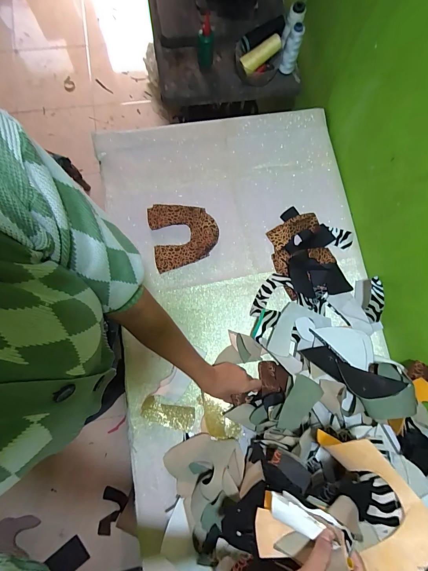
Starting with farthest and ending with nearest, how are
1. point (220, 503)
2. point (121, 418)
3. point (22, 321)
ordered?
point (121, 418) → point (220, 503) → point (22, 321)

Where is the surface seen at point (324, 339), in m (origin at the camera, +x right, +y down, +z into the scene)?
(0.250, 0.123, 0.652)

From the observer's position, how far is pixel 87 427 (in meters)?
1.265

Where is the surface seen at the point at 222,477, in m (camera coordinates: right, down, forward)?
(0.015, 0.344, 0.517)

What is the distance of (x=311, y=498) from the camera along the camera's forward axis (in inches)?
15.66

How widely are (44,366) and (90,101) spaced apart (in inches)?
65.90

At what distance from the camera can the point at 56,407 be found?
0.970ft

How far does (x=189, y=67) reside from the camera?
78.2 cm

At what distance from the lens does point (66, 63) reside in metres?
1.519

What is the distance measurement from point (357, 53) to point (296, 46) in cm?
18.3

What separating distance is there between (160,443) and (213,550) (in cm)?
20.3

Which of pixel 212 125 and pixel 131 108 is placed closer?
pixel 212 125

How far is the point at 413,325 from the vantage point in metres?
0.605

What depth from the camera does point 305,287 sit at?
0.665 metres

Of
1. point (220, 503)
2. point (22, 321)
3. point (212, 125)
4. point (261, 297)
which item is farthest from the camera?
point (212, 125)

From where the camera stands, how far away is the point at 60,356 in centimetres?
26.4

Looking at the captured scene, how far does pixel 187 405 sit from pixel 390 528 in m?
0.394

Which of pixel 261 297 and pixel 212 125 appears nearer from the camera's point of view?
pixel 261 297

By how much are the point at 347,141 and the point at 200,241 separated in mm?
474

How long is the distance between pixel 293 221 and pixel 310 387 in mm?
377

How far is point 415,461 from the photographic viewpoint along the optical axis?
20.75 inches

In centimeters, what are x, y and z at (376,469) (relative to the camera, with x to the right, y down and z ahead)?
(21.0, 23.7, 37.3)

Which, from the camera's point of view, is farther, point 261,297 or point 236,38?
point 236,38
